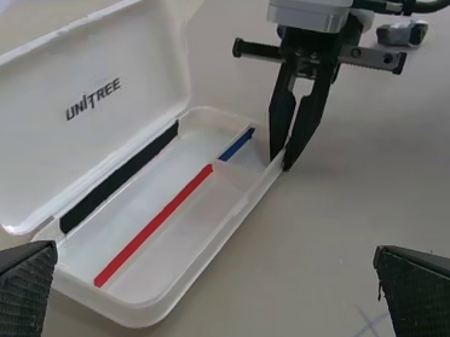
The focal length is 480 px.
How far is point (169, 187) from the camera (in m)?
0.35
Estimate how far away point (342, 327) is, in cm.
22.2
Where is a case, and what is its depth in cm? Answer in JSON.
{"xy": [76, 143], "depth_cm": 31.3}
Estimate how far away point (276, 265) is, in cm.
26.1
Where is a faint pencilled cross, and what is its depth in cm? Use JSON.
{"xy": [371, 324], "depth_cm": 21.9}
